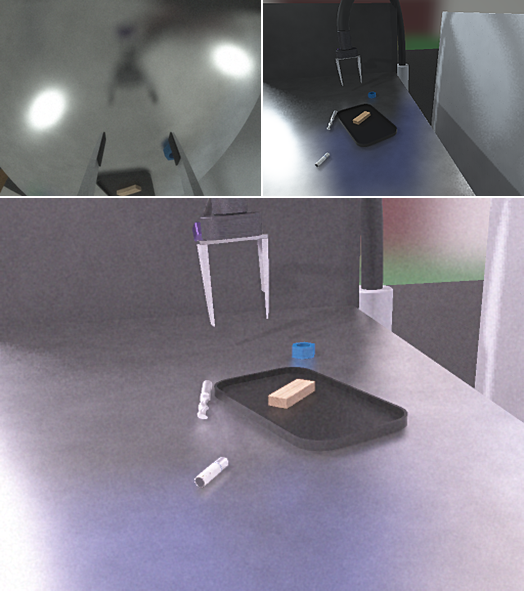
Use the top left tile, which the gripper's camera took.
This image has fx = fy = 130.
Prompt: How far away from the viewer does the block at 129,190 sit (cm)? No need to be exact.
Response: 29

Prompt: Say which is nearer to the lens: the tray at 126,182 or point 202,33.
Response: point 202,33

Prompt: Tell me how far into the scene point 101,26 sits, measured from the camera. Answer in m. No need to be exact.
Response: 0.14

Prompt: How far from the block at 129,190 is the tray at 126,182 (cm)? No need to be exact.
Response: 3

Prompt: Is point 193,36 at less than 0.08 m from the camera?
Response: No.

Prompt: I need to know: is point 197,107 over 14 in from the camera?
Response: No.

